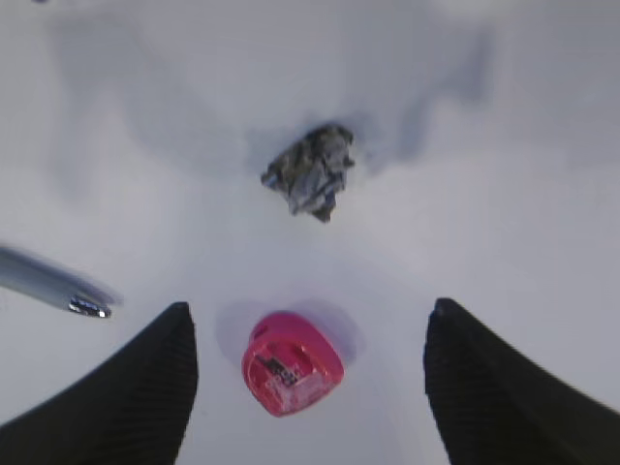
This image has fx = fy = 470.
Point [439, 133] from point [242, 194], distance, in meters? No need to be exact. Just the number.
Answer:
0.08
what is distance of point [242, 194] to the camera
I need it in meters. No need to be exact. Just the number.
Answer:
0.19
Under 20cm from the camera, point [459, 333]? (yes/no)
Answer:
Yes
